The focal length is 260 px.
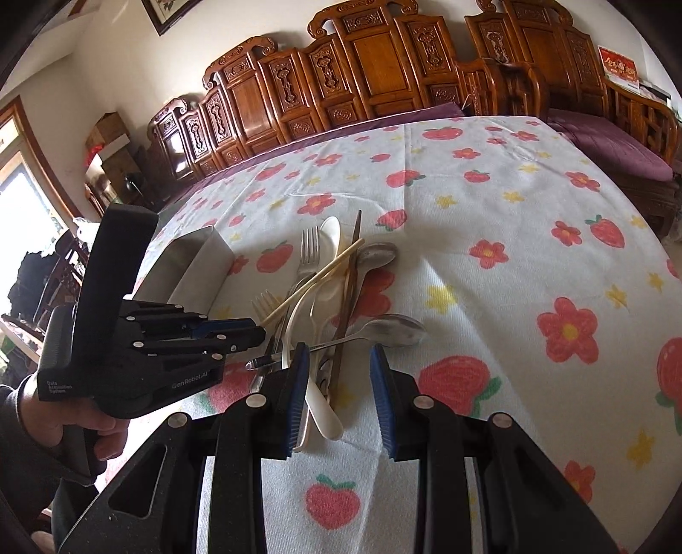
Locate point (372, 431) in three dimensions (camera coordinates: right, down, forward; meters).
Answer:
(0.021, 0.089, 0.144)

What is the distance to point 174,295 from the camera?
234 mm

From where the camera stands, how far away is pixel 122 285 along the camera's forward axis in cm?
9.0

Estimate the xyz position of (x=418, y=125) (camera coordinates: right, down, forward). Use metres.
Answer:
(0.169, -0.348, 0.466)

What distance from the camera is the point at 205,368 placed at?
0.436 ft

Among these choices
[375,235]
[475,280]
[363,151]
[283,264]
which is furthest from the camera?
[363,151]

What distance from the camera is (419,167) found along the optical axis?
334 mm

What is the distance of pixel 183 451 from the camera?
0.175ft

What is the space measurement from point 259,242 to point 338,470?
0.953 feet

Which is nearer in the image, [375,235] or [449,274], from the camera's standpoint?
[449,274]

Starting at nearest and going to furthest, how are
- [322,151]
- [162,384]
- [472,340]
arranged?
1. [162,384]
2. [472,340]
3. [322,151]

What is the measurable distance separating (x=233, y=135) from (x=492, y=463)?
64.01 inches

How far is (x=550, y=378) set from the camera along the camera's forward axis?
0.12m

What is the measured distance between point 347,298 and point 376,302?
2.4cm

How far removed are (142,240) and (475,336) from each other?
0.20m

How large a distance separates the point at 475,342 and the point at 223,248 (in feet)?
0.98

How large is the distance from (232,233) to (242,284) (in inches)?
5.73

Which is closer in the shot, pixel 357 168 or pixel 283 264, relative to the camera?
pixel 283 264

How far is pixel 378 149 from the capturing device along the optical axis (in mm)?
423

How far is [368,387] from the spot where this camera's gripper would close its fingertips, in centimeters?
5.0

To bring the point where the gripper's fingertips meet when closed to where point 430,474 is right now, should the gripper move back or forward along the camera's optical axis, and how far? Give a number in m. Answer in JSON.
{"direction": "back", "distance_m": 0.079}

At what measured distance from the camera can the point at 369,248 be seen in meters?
0.24

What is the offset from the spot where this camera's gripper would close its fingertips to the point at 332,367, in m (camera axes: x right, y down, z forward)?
(-0.006, 0.019, 0.048)

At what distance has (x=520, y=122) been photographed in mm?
362

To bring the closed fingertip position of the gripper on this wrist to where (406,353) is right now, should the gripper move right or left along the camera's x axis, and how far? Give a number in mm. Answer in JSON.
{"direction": "right", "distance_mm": 44}

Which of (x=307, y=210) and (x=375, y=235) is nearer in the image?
(x=375, y=235)

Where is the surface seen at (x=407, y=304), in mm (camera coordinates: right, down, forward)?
(52, 13, 197)
